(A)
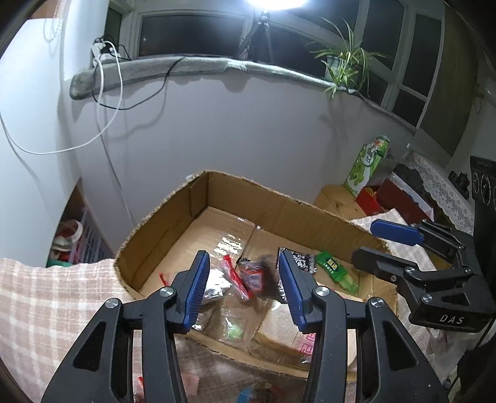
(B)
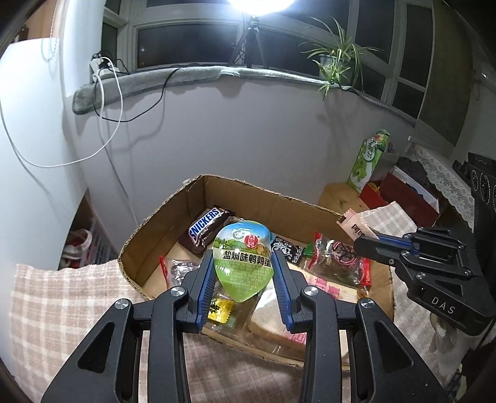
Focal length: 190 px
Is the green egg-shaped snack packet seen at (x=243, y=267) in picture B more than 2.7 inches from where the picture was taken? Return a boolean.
true
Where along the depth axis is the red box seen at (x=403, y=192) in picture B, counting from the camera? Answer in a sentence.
Seen from the camera, the red box seen at (x=403, y=192) in picture B lies at a depth of 22.6 inches.
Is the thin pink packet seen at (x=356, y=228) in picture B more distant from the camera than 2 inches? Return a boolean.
true
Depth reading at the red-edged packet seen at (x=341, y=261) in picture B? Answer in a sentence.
The camera is separated from the red-edged packet seen at (x=341, y=261) in picture B by 7.5 inches.
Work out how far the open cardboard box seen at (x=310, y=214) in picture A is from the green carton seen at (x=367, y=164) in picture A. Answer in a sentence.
The distance of the open cardboard box seen at (x=310, y=214) in picture A from the green carton seen at (x=367, y=164) in picture A is about 27.9 inches.
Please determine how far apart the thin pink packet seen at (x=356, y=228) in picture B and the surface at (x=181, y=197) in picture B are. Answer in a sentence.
The direct distance between the thin pink packet seen at (x=356, y=228) in picture B and the surface at (x=181, y=197) in picture B works out to 7.7 inches.
